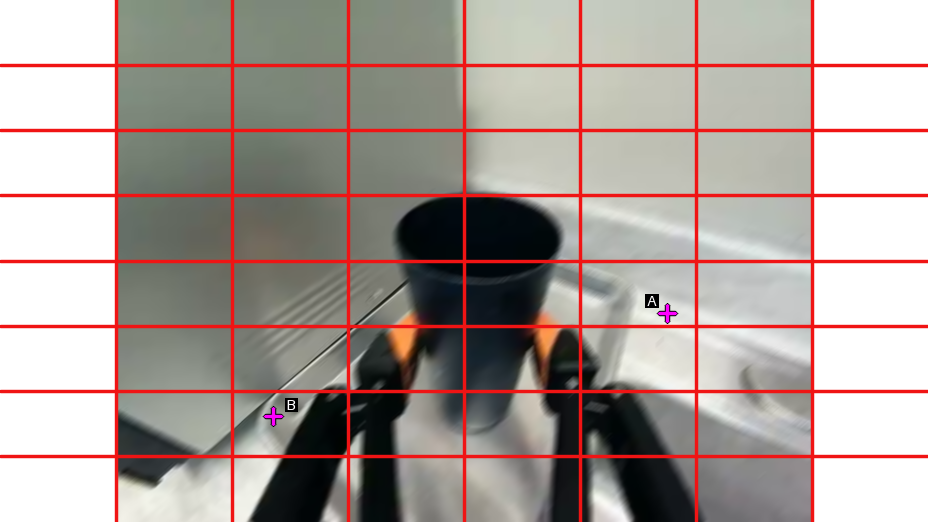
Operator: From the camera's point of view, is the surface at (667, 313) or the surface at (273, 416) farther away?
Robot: surface at (667, 313)
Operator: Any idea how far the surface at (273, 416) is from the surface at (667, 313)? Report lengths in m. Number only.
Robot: 0.415
